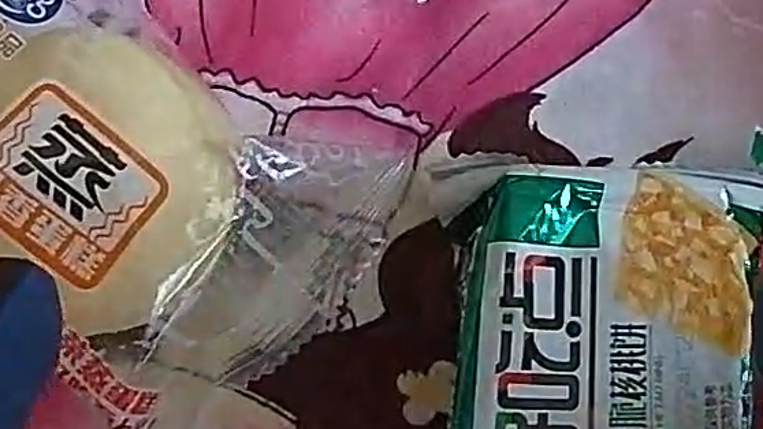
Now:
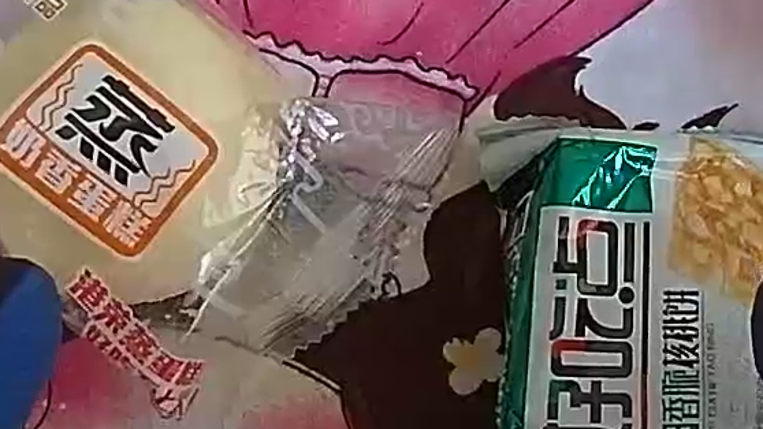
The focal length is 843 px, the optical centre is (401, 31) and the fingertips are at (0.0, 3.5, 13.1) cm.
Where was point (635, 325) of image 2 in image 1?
[582, 358]
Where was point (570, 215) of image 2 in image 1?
[517, 250]
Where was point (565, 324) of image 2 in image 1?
[511, 357]
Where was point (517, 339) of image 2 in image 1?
[464, 372]
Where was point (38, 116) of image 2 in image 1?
out of view
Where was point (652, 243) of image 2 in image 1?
[600, 278]
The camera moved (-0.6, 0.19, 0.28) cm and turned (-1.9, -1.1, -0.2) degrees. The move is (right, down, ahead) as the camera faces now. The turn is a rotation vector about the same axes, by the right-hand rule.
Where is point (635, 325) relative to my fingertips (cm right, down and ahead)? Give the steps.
Match in image 1: (582, 358)
Lens distortion: too large to triangulate
Estimated depth ≈ 12.8 cm
Right of the camera ≈ 3.8 cm
Down from the camera ≈ 4.8 cm
From the fingertips = (right, down, depth) - fingertips = (3.8, 4.8, 12.8) - (0.0, 3.5, 13.1) = (3.8, 1.3, -0.3) cm
Between the fingers? maybe
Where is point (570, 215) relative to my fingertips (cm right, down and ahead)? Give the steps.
Match in image 1: (517, 250)
Lens distortion: small
With the camera's turn undone = (517, 250) rotated by (1.9, 1.1, 0.2) degrees = (532, 221)
Shift in x = 532 - 570 = -38 px
Pixels from centre = 532 - 401 = 131 px
Depth = (focal length * move right - pixels from centre * move ahead) / shift = (843 * (-0.6) - 131 * 0.28) / (-38) = (-505.8 - 36.68) / (-38) = -542.48 / (-38) = 14.3 cm
Right of the camera ≈ 3.0 cm
Down from the camera ≈ 3.2 cm
From the fingertips = (right, down, depth) - fingertips = (3.0, 3.2, 14.3) - (0.0, 3.5, 13.1) = (3.0, -0.3, 1.2) cm
Between the fingers? maybe
